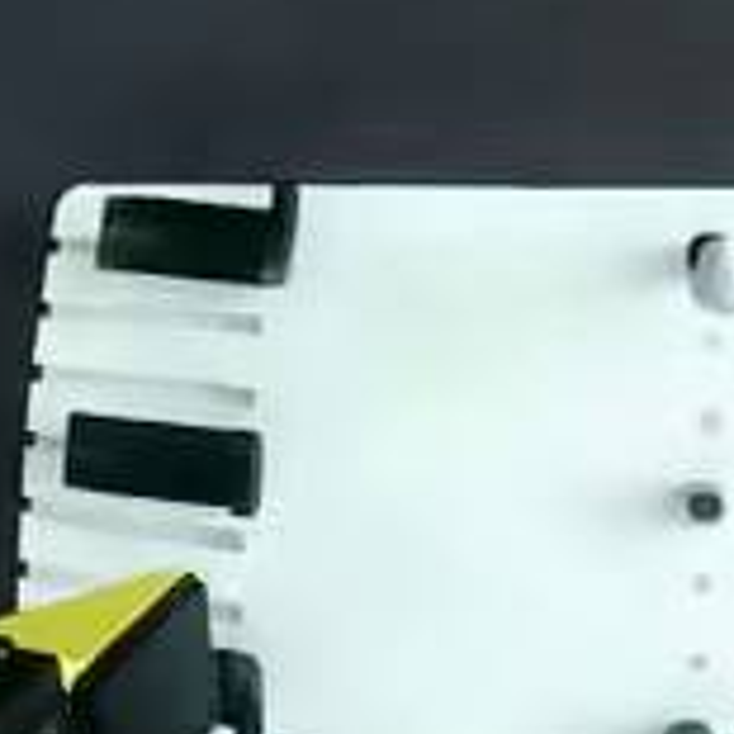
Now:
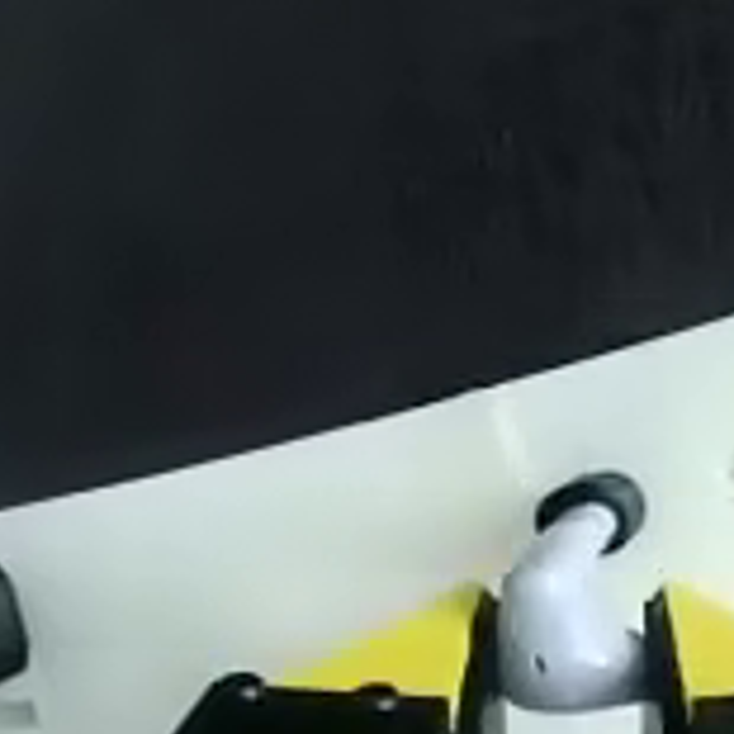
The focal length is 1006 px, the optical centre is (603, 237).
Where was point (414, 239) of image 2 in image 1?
[641, 104]
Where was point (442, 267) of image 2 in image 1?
[653, 123]
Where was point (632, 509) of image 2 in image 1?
[726, 263]
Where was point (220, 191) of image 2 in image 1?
[528, 44]
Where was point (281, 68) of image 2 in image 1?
out of view
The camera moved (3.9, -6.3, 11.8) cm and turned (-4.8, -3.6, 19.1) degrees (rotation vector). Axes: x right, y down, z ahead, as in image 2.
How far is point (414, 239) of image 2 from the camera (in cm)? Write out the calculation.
In image 1: (641, 104)
Lens distortion: small
With the camera's turn undone = (641, 104) rotated by (4.8, 3.6, -19.1) degrees = (644, 2)
Shift in y = 2 - 239 = -237 px
Pixels from centre = 2 - 237 = -235 px
Depth = (focal length × move down - pixels from centre × move ahead) / shift = (1006 × (-6.3) - (-235) × 11.8) / (-237) = (-6337.8 - (-2773)) / (-237) = -3564.8 / (-237) = 15.0 cm
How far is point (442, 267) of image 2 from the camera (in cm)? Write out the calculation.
In image 1: (653, 123)
Lens distortion: small
With the camera's turn undone = (653, 123) rotated by (4.8, 3.6, -19.1) degrees = (662, 17)
Shift in y = 17 - 267 = -250 px
Pixels from centre = 17 - 237 = -220 px
Depth = (focal length × move down - pixels from centre × move ahead) / shift = (1006 × (-6.3) - (-220) × 11.8) / (-250) = (-6337.8 - (-2596)) / (-250) = -3741.8 / (-250) = 15.0 cm
